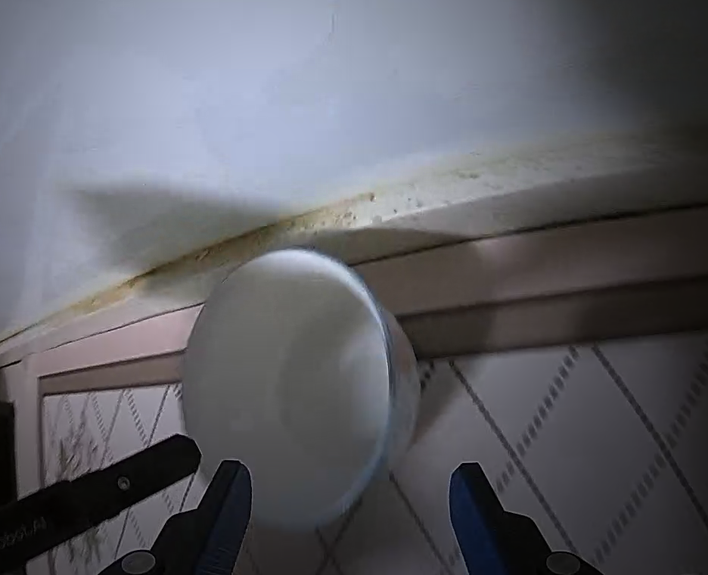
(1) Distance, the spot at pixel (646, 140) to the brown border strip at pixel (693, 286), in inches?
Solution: 2.6
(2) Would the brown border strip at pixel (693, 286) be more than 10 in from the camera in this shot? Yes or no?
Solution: no
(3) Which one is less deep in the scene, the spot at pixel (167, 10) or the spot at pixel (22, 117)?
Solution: spot at pixel (167, 10)
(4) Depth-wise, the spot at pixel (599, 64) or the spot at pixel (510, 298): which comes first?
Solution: spot at pixel (599, 64)
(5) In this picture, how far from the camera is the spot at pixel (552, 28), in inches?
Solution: 4.0
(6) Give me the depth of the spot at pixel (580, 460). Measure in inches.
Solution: 6.8
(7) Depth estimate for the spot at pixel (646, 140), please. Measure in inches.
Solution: 5.6
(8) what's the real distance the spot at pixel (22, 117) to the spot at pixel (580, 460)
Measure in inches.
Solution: 9.7
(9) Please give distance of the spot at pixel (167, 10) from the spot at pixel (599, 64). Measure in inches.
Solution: 4.6
